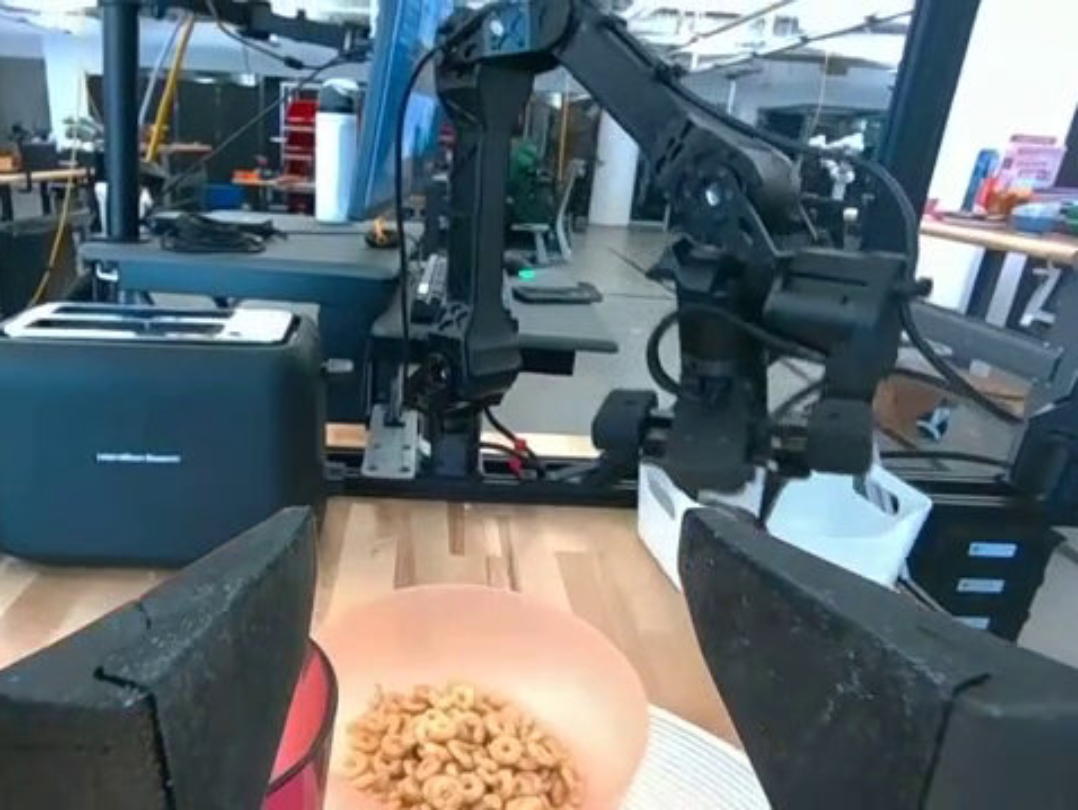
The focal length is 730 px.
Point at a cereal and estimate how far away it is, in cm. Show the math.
Position in the image: (452, 752)
Opposite edges: (348, 745), (562, 745)
Apparent size = 562 − 348 = 214 px
Physical size ≈ 11.1 cm
Depth = focal length × physical size ÷ apparent size = 730 × 11.1 ÷ 214 = 37.9 cm
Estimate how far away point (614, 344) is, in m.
1.064
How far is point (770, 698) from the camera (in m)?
0.083
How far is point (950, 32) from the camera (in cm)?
55.9
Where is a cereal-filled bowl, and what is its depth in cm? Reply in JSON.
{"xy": [490, 693], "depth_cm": 42.1}
